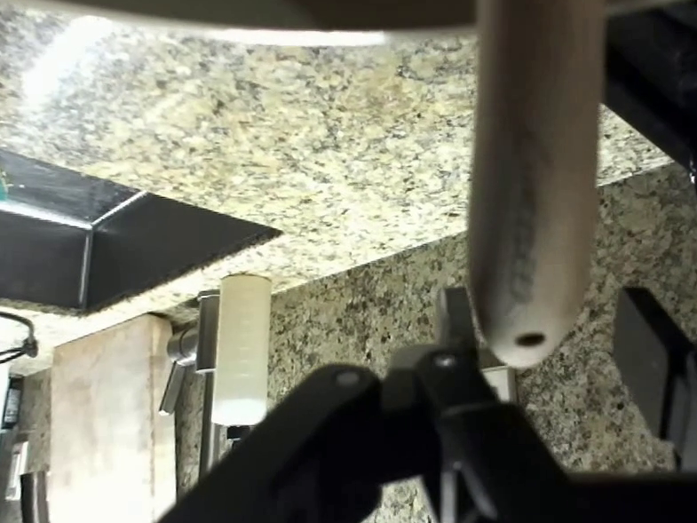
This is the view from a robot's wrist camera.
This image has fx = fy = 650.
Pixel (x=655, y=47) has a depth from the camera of 11.3 inches.
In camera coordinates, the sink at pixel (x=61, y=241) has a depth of 43.0 inches.
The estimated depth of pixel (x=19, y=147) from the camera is 20.6 inches.
